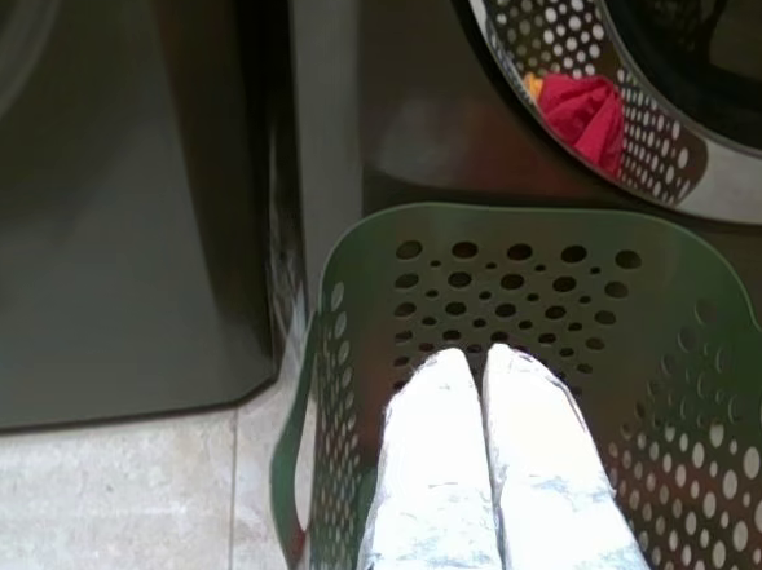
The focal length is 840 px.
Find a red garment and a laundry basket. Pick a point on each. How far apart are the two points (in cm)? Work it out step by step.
Red garment: at (581, 105), depth ≈ 49.7 cm
Laundry basket: at (587, 286), depth ≈ 61.8 cm
Offset in the image plane ≈ 9.5 cm
Depth offset = 61.8 − 49.7 = 12.1 cm
Distance = √(offset in the image plane² + depth offset²) = √(9.5² + 12.1²) = 15.4 cm
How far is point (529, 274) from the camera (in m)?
0.609
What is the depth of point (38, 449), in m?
0.783
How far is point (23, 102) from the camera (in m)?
0.506
